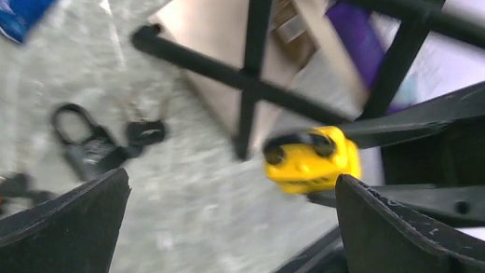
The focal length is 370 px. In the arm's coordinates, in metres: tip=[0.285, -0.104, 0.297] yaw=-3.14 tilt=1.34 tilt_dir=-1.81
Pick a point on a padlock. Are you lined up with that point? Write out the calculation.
Padlock: at (96, 156)
Spot straight below the gripper: (22, 225)
Gap right in the picture ≈ 0.047 m
Gap up in the picture ≈ 0.073 m
Picture right, in the arm's axes = (cos(yaw), sin(yaw)) = (cos(-3.14), sin(-3.14)) = (-1.000, -0.002)
Picture up, in the arm's axes = (-sin(yaw), cos(yaw)) = (0.002, -1.000)
Move = gap right · picture right + gap up · picture up = 0.047 · (-1.000, -0.002) + 0.073 · (0.002, -1.000) = (-0.047, -0.073) m
Goal = tip + move = (0.285, -0.104) + (-0.047, -0.073) = (0.238, -0.177) m
Distance to move = √((-0.047)² + (-0.073)²) = 0.087 m
Lined up (within 0.02 m)? 0.087 ≥ 0.02, so no
